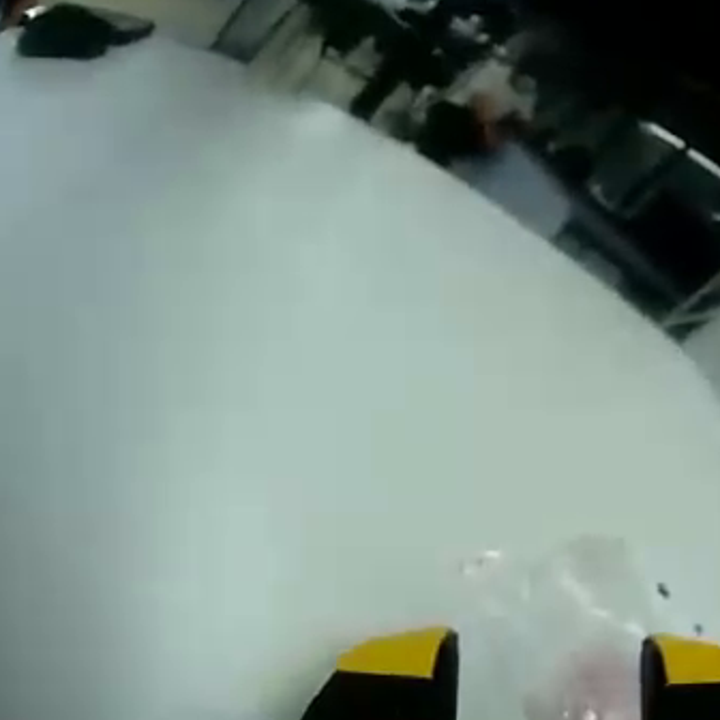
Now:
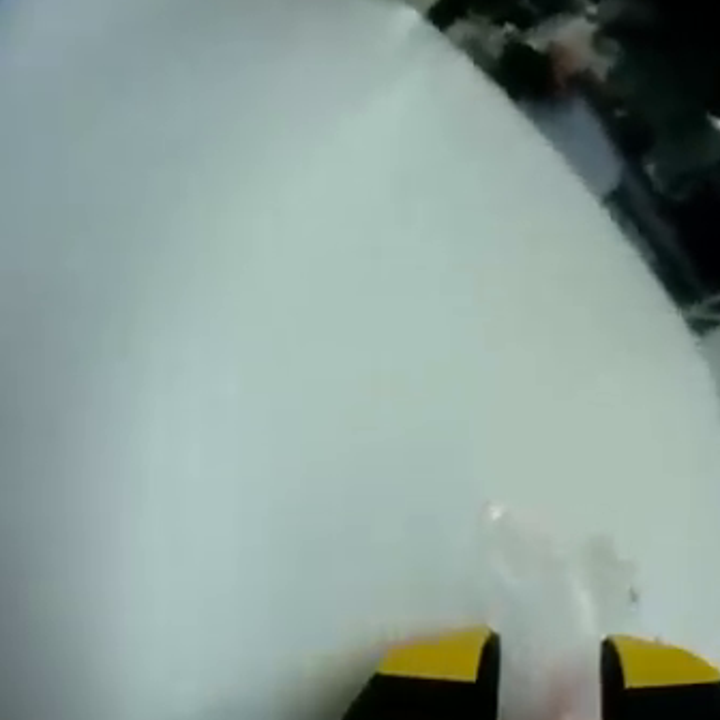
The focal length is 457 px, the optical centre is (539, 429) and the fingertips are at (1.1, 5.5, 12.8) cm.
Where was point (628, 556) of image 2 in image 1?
[649, 554]
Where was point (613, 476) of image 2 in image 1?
[621, 490]
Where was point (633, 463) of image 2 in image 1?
[637, 475]
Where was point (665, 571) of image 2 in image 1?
[694, 565]
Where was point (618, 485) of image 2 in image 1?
[626, 497]
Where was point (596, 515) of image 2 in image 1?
[608, 522]
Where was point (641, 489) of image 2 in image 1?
[650, 496]
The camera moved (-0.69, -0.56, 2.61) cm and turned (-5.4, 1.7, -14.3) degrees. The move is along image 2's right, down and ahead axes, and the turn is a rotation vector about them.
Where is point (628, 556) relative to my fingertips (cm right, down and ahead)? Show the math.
Match in image 1: (649, 554)
Lens distortion: too large to triangulate
Depth: about 23.0 cm
Right of the camera: about 4.7 cm
Down from the camera: about 6.6 cm
Offset = (right, down, depth) - fingertips = (4.7, 6.6, 23.0) - (1.1, 5.5, 12.8) = (3.6, 1.1, 10.2) cm
Would closing now pinch that exact spot? no
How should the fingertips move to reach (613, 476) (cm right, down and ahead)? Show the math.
Match in image 1: (621, 490)
Lens distortion: small
With the camera's turn undone = (621, 490) rotated by (5.4, -1.7, 14.3) degrees = (594, 463)
Parallax in x = 594 - 613 = -19 px
Pixels from centre = 594 - 539 = 55 px
Depth = (focal length * move right - pixels from centre * move ahead) / parallax = (457 * (-0.69) - 55 * 2.61) / (-19) = (-315.33 - 143.55) / (-19) = -458.88 / (-19) = 24.2 cm
Right of the camera = (x - centre x) * depth / focal length = (613 - 539) * 24.2 / 457 = 3.9 cm
Down from the camera = (y - centre y) * depth / focal length = (476 - 429) * 24.2 / 457 = 2.5 cm
Offset = (right, down, depth) - fingertips = (3.9, 2.5, 24.2) - (1.1, 5.5, 12.8) = (2.8, -3.0, 11.4) cm
Would closing now pinch that exact spot? no
